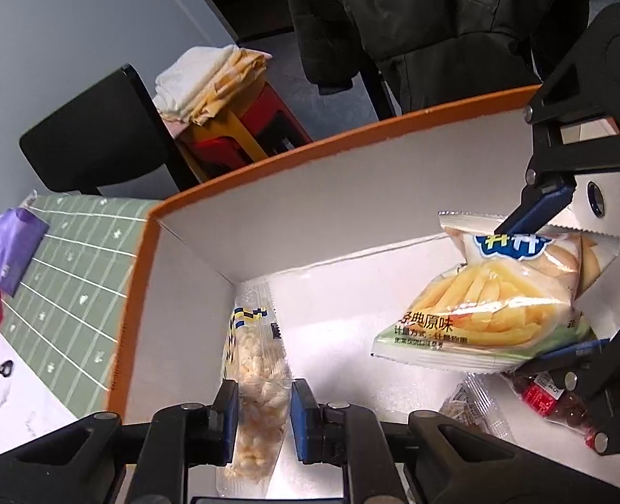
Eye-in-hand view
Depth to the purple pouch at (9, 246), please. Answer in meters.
About 0.538 m
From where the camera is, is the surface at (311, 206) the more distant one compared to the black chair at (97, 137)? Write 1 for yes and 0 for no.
0
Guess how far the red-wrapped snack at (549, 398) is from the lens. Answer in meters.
About 0.173 m
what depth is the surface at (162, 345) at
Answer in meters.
About 0.234 m
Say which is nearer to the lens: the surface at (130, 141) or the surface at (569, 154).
The surface at (569, 154)
